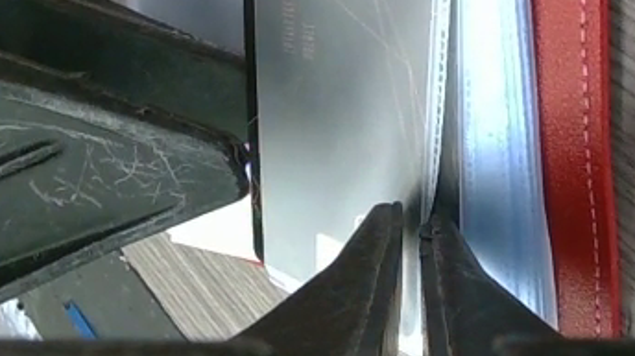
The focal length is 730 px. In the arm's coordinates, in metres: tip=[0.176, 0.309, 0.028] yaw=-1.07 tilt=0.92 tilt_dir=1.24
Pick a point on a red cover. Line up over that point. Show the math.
Red cover: pixel (582, 65)
Going straight down, the gripper lands at: (408, 224)
Gap right in the picture ≈ 0.034 m
Gap up in the picture ≈ 0.036 m
Picture right, in the arm's axes = (cos(yaw), sin(yaw)) = (cos(-1.07), sin(-1.07)) = (0.480, -0.877)
Picture up, in the arm's axes = (-sin(yaw), cos(yaw)) = (0.877, 0.480)
Move = gap right × picture right + gap up × picture up = 0.034 × (0.480, -0.877) + 0.036 × (0.877, 0.480) = (0.048, -0.013) m
Goal = tip + move = (0.176, 0.309) + (0.048, -0.013) = (0.224, 0.296) m
Distance to move = √(0.048² + (-0.013)²) = 0.050 m
Lined up before moving (within 0.02 m)? 0.050 ≥ 0.02, so no
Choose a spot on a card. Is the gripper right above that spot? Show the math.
Card: pixel (342, 139)
Going straight down, the gripper lands at: (408, 224)
Gap right in the picture ≈ -0.018 m
Gap up in the picture ≈ 0.015 m
Picture right, in the arm's axes = (cos(yaw), sin(yaw)) = (cos(-1.07), sin(-1.07)) = (0.480, -0.877)
Picture up, in the arm's axes = (-sin(yaw), cos(yaw)) = (0.877, 0.480)
Move = gap right × picture right + gap up × picture up = -0.018 × (0.480, -0.877) + 0.015 × (0.877, 0.480) = (0.005, 0.023) m
Goal = tip + move = (0.176, 0.309) + (0.005, 0.023) = (0.181, 0.332) m
Distance to move = √(0.005² + 0.023²) = 0.024 m
Lined up (within 0.02 m)? 0.024 ≥ 0.02, so no
